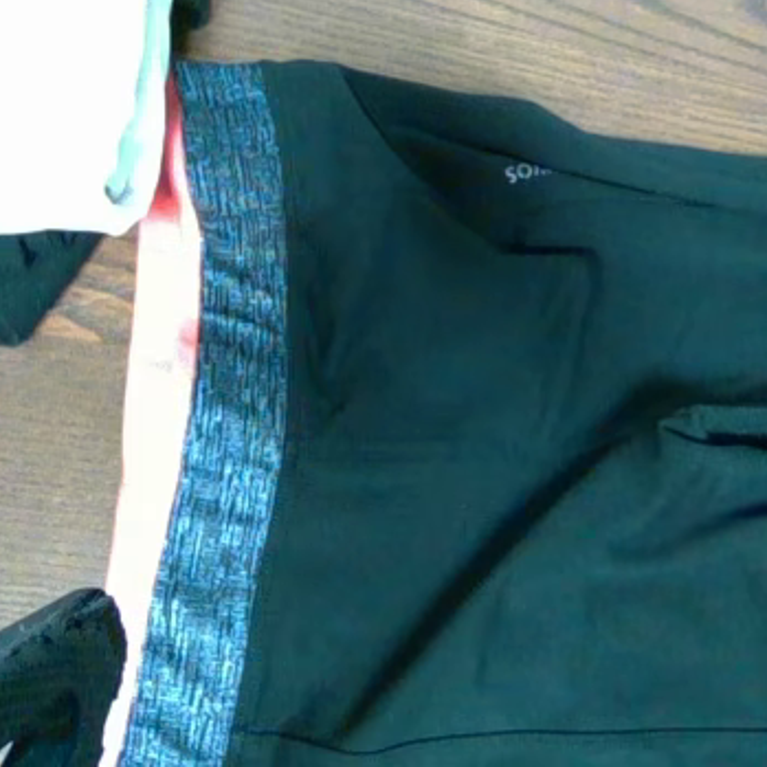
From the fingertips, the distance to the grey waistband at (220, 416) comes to 8.1in.
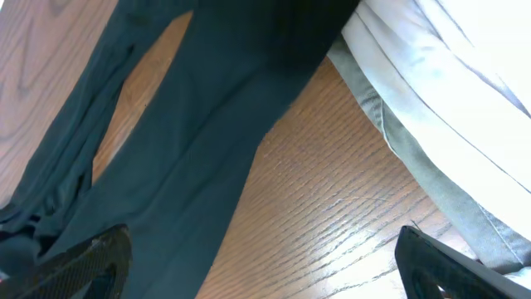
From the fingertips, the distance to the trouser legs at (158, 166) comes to 8.3in.
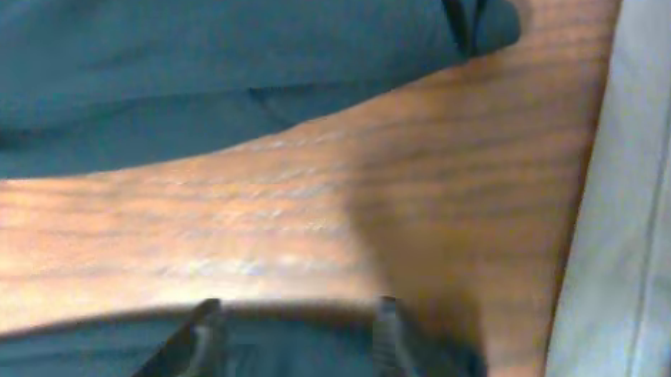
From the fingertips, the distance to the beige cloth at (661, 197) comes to 3.8in.
